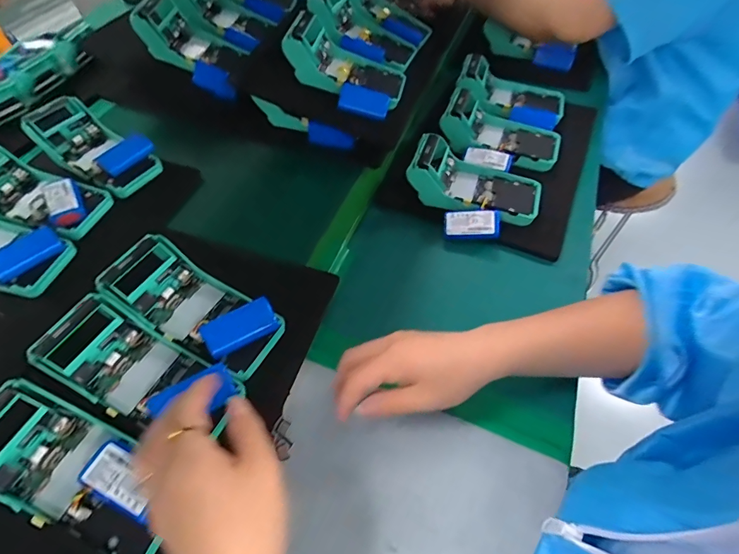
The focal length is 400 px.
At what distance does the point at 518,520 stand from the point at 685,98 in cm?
82.0

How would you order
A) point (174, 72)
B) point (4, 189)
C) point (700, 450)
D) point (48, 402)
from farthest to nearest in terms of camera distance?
1. point (174, 72)
2. point (4, 189)
3. point (48, 402)
4. point (700, 450)

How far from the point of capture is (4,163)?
509 millimetres

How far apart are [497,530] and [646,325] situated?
8.20 inches

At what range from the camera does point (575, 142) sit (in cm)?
62.3

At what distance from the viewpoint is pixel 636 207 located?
99.6 cm

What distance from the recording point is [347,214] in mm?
524

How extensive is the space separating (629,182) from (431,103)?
1.634 ft

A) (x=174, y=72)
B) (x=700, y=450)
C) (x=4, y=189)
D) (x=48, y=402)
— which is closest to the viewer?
(x=700, y=450)

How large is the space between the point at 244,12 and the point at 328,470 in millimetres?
754

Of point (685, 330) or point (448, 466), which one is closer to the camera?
point (685, 330)

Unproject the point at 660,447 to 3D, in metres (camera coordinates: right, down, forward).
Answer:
(0.231, 0.135, 0.321)

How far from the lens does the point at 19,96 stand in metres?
0.64

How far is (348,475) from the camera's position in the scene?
1.176 feet

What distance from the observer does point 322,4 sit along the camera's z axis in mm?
589

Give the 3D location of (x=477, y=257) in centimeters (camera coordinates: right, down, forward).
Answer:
(13.7, -2.5, 51.2)

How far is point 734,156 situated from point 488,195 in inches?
74.39

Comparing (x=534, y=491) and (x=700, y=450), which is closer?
(x=700, y=450)

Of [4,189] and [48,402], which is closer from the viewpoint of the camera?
[48,402]

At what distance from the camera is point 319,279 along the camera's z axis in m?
0.46

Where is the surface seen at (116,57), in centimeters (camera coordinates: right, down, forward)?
(-38.0, -33.1, 60.7)

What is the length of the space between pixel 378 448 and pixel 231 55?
646mm

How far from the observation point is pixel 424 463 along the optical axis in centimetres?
36.8
